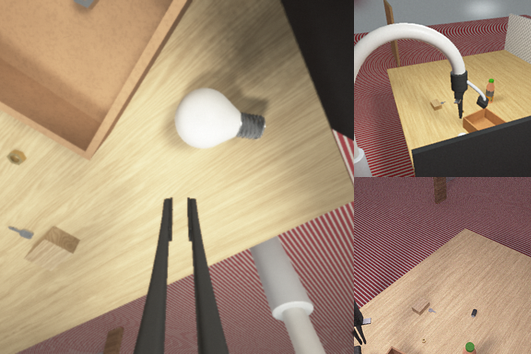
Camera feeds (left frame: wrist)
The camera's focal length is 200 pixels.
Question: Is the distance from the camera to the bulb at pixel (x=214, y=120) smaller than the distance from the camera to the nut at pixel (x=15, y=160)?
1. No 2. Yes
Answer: 2

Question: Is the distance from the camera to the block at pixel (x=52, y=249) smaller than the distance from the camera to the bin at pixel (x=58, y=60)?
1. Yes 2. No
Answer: 2

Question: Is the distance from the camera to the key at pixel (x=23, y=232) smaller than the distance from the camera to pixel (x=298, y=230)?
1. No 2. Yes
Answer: 2

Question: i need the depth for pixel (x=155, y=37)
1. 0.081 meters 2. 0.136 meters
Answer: 2

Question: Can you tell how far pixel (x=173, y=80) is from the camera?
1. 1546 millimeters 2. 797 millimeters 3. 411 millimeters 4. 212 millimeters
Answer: 4

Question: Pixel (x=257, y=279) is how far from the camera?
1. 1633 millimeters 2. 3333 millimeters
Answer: 1

